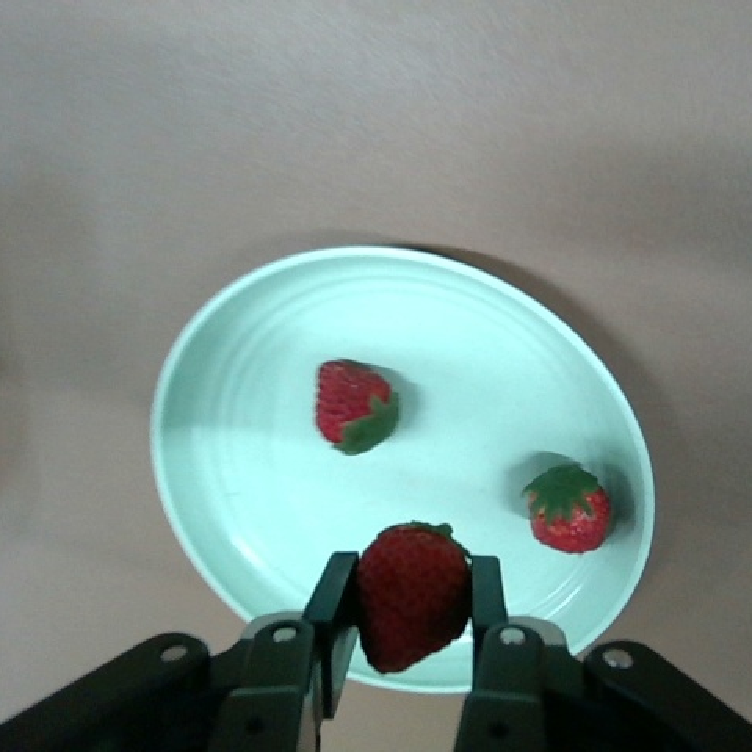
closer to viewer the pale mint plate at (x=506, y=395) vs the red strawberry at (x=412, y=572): the red strawberry
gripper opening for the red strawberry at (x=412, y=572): 2.7 centimetres
